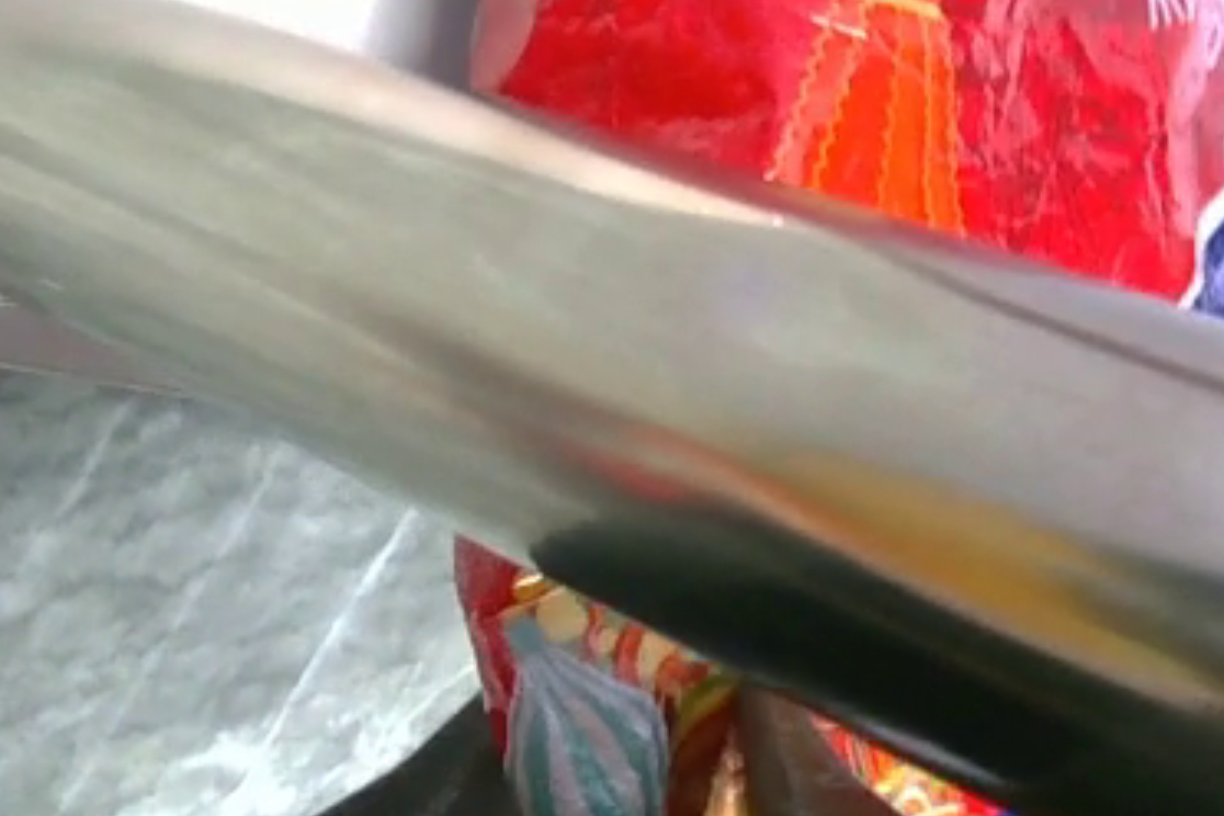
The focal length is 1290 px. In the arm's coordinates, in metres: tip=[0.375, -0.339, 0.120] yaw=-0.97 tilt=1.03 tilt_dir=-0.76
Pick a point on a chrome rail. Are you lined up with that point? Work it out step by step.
Chrome rail: pixel (630, 366)
Spot straight below the gripper: (75, 422)
Error right in the image ≈ -0.037 m (measured in the arm's xy plane; from this camera angle, the point appears right of the landing spot)
Error up in the image ≈ 0.072 m
Image right, in the arm's axes = (cos(yaw), sin(yaw)) = (cos(-0.97), sin(-0.97)) = (0.565, -0.825)
Image up, in the arm's axes = (-sin(yaw), cos(yaw)) = (0.825, 0.565)
Move = error right × image right + error up × image up = -0.037 × (0.565, -0.825) + 0.072 × (0.825, 0.565) = (0.038, 0.071) m
Goal = tip + move = (0.375, -0.339) + (0.038, 0.071) = (0.413, -0.268) m
Length of the move = √(0.038² + 0.071²) = 0.081 m
Lined up (within 0.02 m)? 0.081 ≥ 0.02, so no
